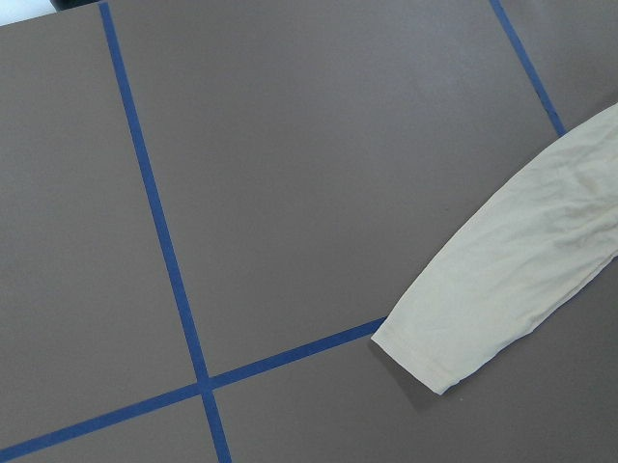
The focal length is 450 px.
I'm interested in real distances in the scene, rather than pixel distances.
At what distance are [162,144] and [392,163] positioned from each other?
0.716 ft

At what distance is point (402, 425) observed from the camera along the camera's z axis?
373mm

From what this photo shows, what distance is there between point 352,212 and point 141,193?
194mm

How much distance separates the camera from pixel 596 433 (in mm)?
379

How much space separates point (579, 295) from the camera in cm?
40.8

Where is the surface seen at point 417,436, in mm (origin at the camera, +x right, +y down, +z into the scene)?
(89, 168, 371)

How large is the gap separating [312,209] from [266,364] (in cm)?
14.2

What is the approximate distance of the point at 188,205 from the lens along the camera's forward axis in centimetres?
40.9

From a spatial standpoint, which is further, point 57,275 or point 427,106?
point 427,106

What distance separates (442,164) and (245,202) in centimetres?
19.2

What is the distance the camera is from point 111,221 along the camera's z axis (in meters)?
0.401

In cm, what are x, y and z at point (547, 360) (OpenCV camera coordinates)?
(20.8, 11.0, 39.2)

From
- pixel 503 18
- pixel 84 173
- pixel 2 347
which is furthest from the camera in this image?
pixel 503 18

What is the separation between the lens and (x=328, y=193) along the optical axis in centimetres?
41.9

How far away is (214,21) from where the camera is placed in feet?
1.504

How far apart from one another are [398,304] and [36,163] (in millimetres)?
352

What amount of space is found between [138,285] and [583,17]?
536 mm

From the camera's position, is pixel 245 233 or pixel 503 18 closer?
pixel 245 233

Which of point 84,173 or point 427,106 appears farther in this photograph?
point 427,106

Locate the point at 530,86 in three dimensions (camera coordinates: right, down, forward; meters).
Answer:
(0.227, -0.152, 0.460)

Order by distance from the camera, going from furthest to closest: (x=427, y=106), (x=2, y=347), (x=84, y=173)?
1. (x=427, y=106)
2. (x=84, y=173)
3. (x=2, y=347)

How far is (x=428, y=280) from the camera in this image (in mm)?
401

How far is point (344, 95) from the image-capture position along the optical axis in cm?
44.5
